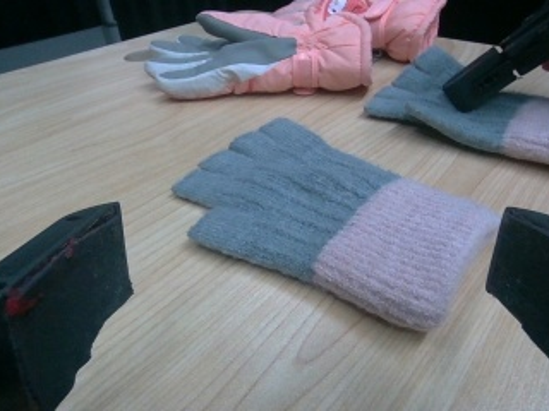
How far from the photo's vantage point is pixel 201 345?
14.2cm

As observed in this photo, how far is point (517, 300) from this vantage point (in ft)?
0.274

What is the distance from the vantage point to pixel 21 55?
4.482 feet

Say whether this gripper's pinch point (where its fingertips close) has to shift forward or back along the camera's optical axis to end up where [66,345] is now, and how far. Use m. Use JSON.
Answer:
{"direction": "back", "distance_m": 0.044}

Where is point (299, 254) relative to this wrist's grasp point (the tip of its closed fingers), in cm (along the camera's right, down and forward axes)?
(0.2, 1.4, 4.9)

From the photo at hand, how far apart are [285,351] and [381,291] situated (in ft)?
0.140

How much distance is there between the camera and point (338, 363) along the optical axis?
134 millimetres

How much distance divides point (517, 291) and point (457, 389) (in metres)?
0.060

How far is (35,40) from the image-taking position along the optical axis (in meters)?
1.445

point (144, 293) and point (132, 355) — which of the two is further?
point (144, 293)

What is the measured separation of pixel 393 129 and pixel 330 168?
0.087 m

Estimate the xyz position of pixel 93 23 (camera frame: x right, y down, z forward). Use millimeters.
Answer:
(-743, -750, 1516)

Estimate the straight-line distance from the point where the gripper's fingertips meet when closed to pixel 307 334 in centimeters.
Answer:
5.3

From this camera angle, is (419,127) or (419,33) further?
(419,33)

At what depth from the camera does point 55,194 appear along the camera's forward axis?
0.740 feet

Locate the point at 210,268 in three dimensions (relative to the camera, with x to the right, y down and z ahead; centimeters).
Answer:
(-3.0, 2.9, 17.3)

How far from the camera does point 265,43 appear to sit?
31.8 centimetres

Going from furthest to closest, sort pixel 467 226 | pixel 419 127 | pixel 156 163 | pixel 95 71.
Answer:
pixel 95 71 > pixel 419 127 > pixel 156 163 > pixel 467 226

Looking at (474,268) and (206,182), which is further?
(206,182)

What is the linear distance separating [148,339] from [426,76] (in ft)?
0.895

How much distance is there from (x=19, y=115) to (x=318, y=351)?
33.2 centimetres

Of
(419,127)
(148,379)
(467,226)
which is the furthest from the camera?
(419,127)

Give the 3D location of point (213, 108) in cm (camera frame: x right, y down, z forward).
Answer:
(-5.1, -8.2, 31.4)

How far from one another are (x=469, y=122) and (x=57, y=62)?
457 millimetres

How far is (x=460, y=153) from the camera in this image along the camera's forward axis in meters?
0.242

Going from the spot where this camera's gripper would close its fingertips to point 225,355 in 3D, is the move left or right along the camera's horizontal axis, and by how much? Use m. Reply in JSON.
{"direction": "left", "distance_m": 0.027}

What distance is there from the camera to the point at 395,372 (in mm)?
131
